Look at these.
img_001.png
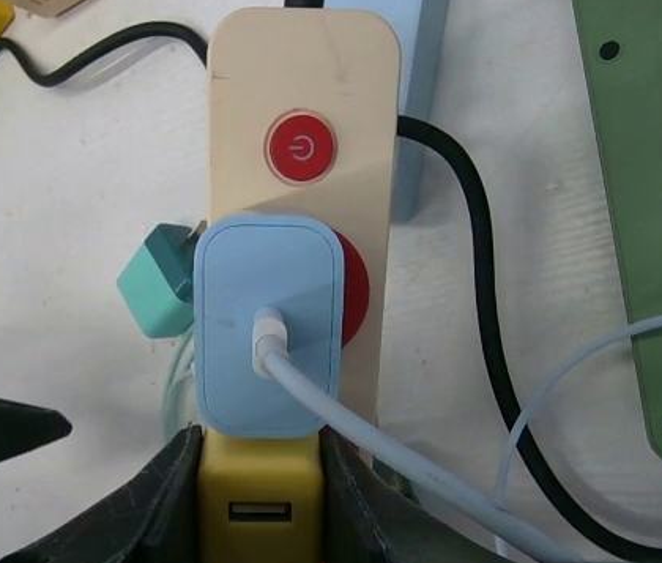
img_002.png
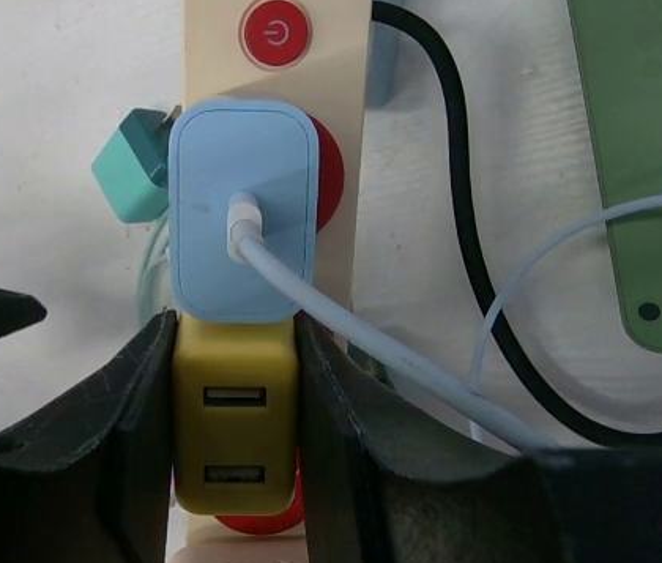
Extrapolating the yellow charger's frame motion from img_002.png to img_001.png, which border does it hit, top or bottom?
bottom
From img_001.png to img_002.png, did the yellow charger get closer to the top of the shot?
yes
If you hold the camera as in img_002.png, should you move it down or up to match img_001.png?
up
